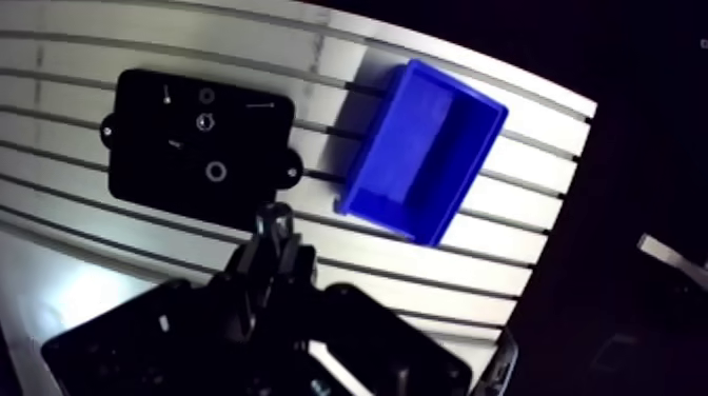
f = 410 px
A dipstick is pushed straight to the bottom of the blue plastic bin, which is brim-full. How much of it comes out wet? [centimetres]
Approx. 7.2 cm.
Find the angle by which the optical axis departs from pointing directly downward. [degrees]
Approx. 20°.
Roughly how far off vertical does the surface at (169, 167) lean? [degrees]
Approx. 88°.
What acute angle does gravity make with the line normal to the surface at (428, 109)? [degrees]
Approx. 2°.
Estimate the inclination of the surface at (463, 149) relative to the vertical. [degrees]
Approx. 9°.
